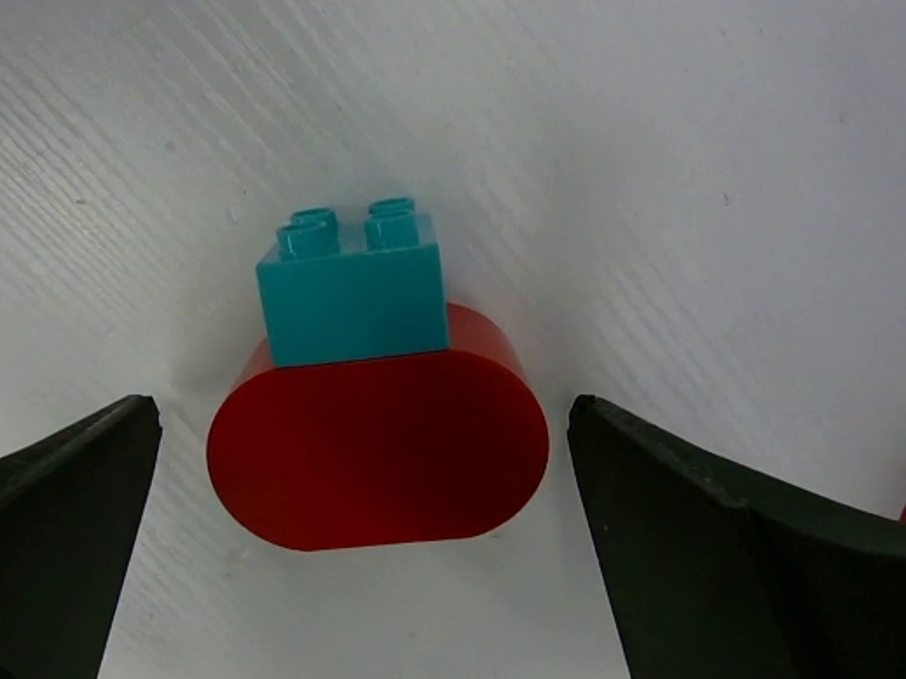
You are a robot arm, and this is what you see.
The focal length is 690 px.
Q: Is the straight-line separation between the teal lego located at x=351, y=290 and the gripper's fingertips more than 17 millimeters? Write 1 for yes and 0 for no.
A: 1
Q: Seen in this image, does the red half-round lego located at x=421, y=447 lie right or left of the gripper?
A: right
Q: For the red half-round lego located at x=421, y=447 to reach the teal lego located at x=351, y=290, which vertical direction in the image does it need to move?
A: up
